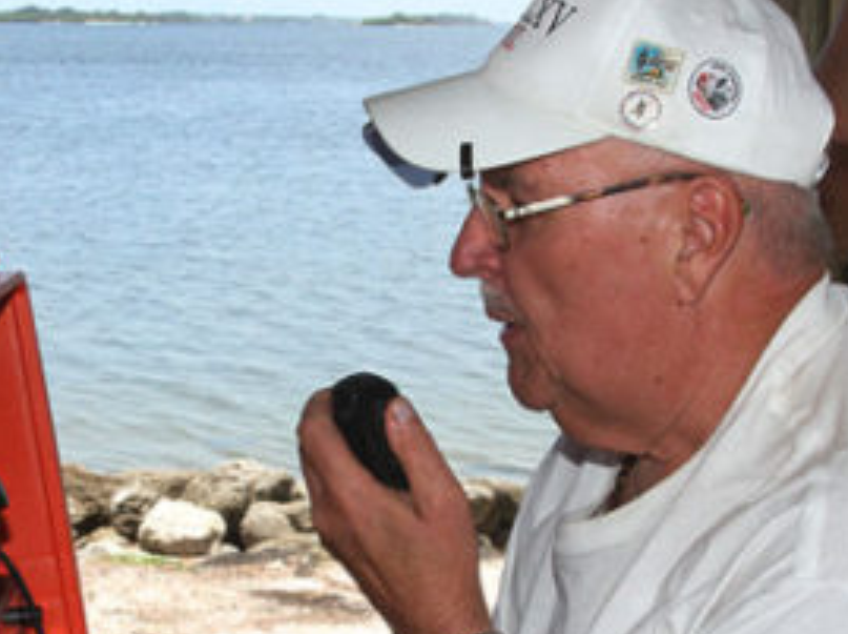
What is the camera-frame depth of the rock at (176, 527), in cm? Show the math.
Opposite edges: (139, 523), (225, 534)
True size across the line of sight ~ 39.8 cm
Size in pixels = sqrt((225 - 139)**2 + (534 - 523)**2) = 87 px
Focal length ~ 1800 px
Depth = focal length * true size / size in pixels = 1800 * 39.8 / 87 = 823.4 cm
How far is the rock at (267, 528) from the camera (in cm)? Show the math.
Opposite edges: (238, 529), (296, 529)
True size across the line of sight ~ 28.0 cm
Size in pixels = 296 - 238 = 58 px
Depth = focal length * true size / size in pixels = 1800 * 28.0 / 58 = 869.0 cm
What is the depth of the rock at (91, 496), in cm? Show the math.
Opposite edges: (79, 464), (79, 537)
True size across the line of sight ~ 36.3 cm
Size in pixels = 537 - 464 = 73 px
Depth = focal length * true size / size in pixels = 1800 * 36.3 / 73 = 895.1 cm
